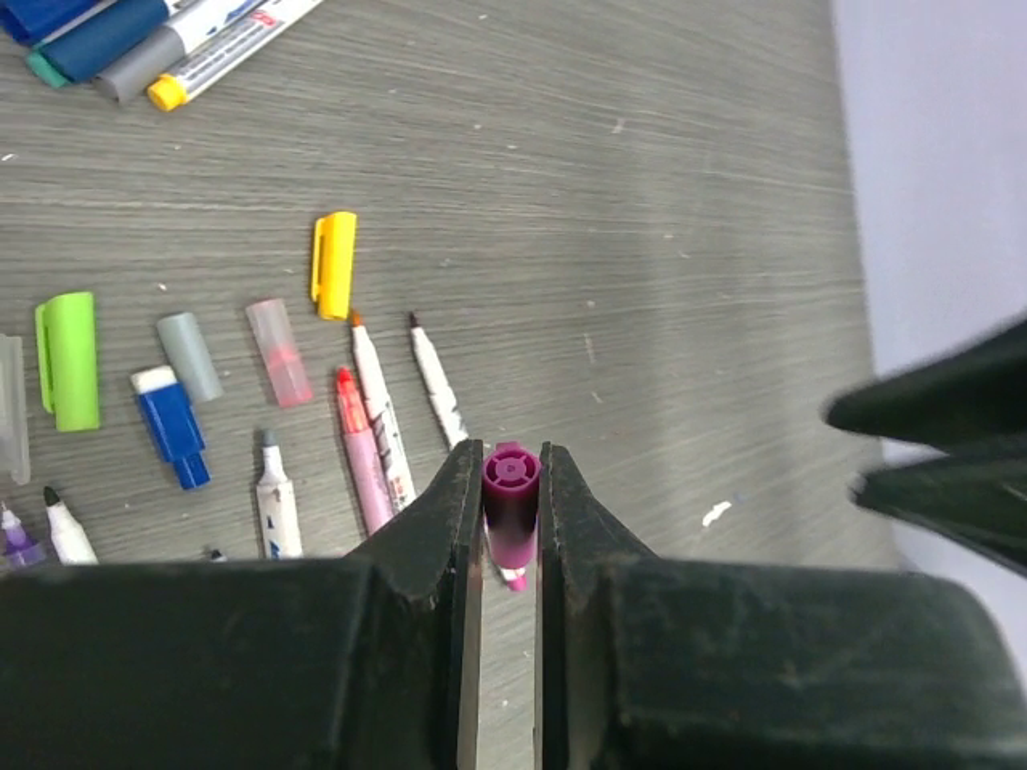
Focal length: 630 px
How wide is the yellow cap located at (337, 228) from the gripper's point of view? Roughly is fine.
Maybe 15 mm.
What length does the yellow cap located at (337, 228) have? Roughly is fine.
I'd put the yellow cap located at (337, 228) at 42 mm.
